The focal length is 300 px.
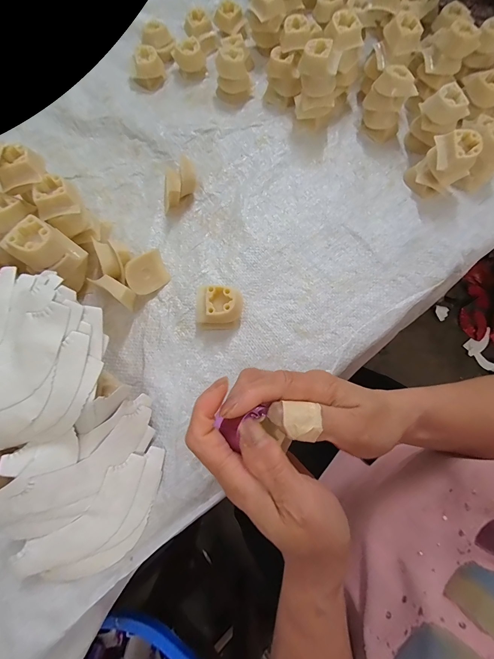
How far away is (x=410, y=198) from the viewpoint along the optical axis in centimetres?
36.1

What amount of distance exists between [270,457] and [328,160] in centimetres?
37.0

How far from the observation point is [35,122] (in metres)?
0.401

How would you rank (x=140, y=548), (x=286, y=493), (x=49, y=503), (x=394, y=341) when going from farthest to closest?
(x=394, y=341), (x=140, y=548), (x=49, y=503), (x=286, y=493)

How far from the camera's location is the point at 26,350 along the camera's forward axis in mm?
227

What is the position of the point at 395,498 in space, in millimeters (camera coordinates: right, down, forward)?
(125, 143, 253)

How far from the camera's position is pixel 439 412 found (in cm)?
22.1

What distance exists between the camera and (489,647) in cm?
15.4

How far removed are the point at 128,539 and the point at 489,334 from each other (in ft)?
4.133

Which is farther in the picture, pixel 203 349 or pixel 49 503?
pixel 203 349

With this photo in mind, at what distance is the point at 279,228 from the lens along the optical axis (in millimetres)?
352

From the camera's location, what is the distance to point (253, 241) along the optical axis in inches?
13.64

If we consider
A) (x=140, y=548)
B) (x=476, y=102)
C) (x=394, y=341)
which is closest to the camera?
(x=140, y=548)

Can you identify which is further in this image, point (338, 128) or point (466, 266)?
point (338, 128)

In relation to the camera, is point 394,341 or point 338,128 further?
point 394,341

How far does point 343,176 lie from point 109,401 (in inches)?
14.26

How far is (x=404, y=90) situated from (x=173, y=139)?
0.279 metres

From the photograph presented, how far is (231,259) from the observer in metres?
0.341

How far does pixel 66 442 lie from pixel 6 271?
0.147m

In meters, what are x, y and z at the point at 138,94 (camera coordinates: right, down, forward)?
(-0.149, -0.324, 0.414)

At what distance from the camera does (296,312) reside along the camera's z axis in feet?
1.054

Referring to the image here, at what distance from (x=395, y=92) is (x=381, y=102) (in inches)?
0.64

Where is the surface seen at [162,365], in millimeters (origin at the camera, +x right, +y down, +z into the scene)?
(-86, 37, 305)
